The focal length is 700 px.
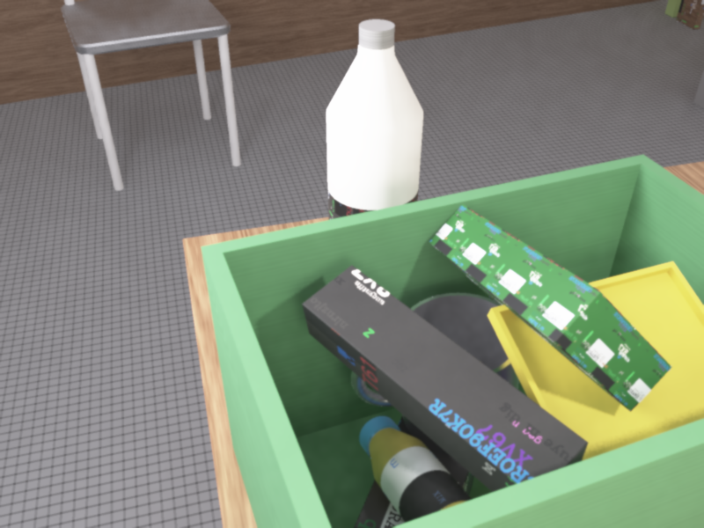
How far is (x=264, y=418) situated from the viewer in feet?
1.204

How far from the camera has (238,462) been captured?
1.948 feet

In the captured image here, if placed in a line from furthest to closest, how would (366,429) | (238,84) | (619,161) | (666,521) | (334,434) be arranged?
1. (238,84)
2. (334,434)
3. (619,161)
4. (366,429)
5. (666,521)

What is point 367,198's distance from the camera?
0.640 m

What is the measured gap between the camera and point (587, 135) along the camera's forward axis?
2.482m

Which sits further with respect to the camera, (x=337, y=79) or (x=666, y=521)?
(x=337, y=79)

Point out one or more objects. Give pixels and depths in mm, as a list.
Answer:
- bottle [408,471]: 453 mm
- box [554,306]: 412 mm

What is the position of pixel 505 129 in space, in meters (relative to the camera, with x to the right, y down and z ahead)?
(0.552, -0.482, 2.514)

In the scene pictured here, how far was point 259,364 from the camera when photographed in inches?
15.68

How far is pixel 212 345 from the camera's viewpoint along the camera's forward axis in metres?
0.726

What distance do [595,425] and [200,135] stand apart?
2.207 meters

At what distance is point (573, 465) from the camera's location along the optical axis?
34.4 centimetres

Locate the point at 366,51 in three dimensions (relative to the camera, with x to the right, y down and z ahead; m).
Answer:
(0.012, -0.179, 0.589)

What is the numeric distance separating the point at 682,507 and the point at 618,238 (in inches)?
11.46

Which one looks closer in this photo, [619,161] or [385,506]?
[385,506]

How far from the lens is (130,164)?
7.579 feet

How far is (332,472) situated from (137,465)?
2.905ft

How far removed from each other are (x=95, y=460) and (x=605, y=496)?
122.7 cm
